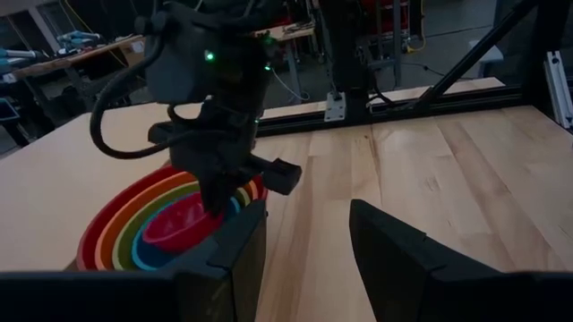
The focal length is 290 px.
How far must the fingertips go to be at the red bowl at (86, 249) in centimetres? Answer: 39.4 cm
tcp to the blue bowl at (149, 258) along the approach axis, how far
(in centimetres) Answer: 21.9 cm
Operator question: how far should I jog the arm left/right and up/down to center on the blue bowl at (149, 258) in centimetres? Answer: 19.5 cm left, 19.3 cm down
